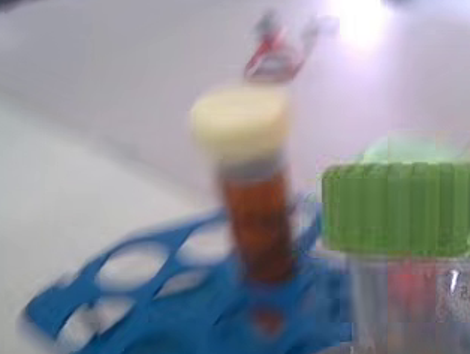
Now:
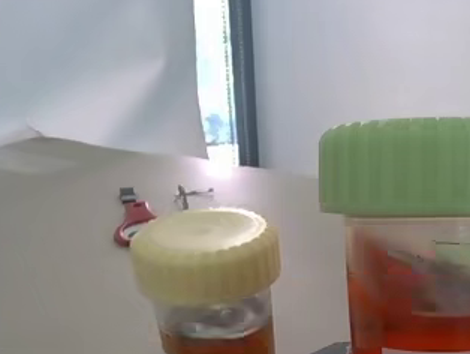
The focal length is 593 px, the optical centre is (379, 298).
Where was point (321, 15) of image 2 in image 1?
out of view
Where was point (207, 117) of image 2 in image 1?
out of view
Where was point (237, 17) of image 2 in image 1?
out of view
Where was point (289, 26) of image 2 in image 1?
out of view
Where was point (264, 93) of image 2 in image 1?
out of view
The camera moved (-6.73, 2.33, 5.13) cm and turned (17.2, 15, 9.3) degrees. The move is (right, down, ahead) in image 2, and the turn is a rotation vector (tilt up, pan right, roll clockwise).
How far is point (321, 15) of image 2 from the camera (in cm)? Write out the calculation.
Same point in image 1: out of view, so can't triangulate
Depth by eye: about 84.7 cm
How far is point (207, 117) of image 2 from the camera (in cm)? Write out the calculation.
Same point in image 1: out of view, so can't triangulate
Depth by eye: about 94.0 cm
